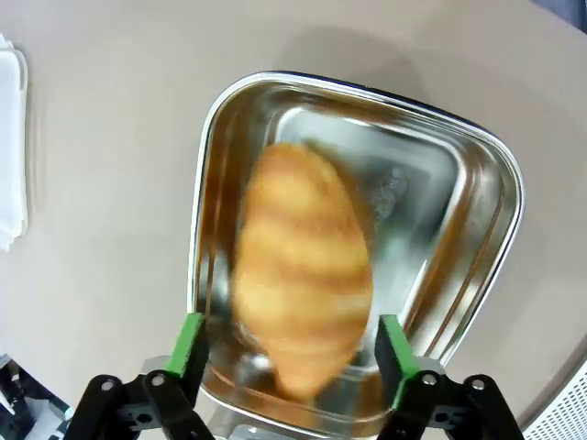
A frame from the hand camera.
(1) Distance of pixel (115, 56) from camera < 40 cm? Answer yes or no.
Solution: yes
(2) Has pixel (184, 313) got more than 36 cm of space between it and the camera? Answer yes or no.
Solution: no
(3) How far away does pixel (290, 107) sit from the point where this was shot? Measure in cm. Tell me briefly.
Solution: 15.8 cm.
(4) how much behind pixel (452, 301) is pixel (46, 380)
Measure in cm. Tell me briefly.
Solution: Something like 25.5 cm.
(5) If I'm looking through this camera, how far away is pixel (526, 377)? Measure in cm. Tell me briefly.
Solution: Somewhere near 19.0 cm.
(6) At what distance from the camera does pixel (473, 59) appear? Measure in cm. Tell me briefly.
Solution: The camera is 13.2 cm from pixel (473, 59).
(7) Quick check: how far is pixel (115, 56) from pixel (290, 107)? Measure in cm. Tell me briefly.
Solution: It's about 12.5 cm.
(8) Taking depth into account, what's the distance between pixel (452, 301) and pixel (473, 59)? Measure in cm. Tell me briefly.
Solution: 11.9 cm or so.
